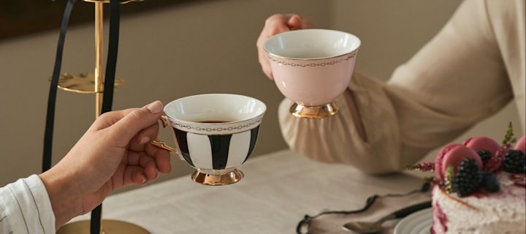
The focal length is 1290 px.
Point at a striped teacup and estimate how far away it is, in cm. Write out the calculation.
Pixel: (215, 133)
Opposite edges: (153, 143), (258, 126)
Apparent size = √((258 − 153)² + (143 − 126)²) = 106 px
Physical size ≈ 9.6 cm
Distance from the camera = focal length × physical size ÷ apparent size = 1290 × 9.6 ÷ 106 = 116.8 cm
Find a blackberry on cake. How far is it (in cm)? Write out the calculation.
Pixel: (467, 178)
Opposite edges: (462, 196), (472, 159)
Apparent size = √((472 − 462)² + (196 − 159)²) = 38 px
Physical size ≈ 3.5 cm
Distance from the camera = focal length × physical size ÷ apparent size = 1290 × 3.5 ÷ 38 = 118.8 cm
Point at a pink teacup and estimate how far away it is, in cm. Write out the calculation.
Pixel: (313, 68)
Opposite edges: (308, 117), (315, 29)
Apparent size = √((315 − 308)² + (117 − 29)²) = 88 px
Physical size ≈ 8.7 cm
Distance from the camera = focal length × physical size ÷ apparent size = 1290 × 8.7 ÷ 88 = 127.5 cm
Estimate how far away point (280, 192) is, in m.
1.542
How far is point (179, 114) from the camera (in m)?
1.194
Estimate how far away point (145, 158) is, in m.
1.329
